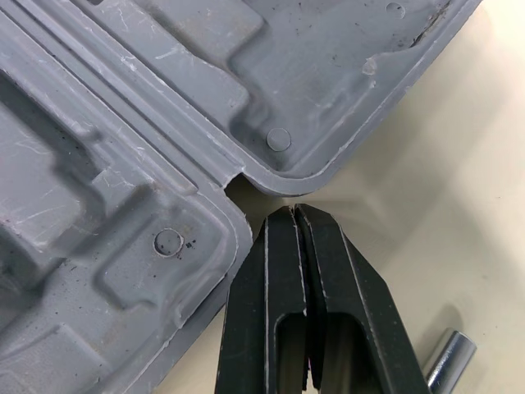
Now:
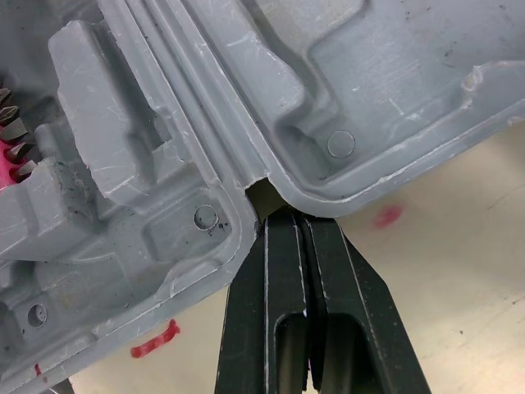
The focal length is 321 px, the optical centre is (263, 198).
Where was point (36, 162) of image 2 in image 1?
out of view
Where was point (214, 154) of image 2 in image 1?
moved
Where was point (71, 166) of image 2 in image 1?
out of view
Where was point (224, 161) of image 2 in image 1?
moved
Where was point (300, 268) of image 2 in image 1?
on the gripper
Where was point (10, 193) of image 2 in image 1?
out of view
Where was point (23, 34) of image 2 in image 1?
out of view
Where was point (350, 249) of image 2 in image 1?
on the gripper
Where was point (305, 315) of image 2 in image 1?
on the gripper
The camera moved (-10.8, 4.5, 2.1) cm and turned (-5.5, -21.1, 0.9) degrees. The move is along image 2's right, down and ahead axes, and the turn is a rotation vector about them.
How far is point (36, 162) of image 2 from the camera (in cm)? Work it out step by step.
Match in image 1: out of view, so can't triangulate
Depth ≈ 11.9 cm
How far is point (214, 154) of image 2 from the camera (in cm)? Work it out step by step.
Match in image 1: it moved, so can't triangulate
Depth ≈ 8.6 cm
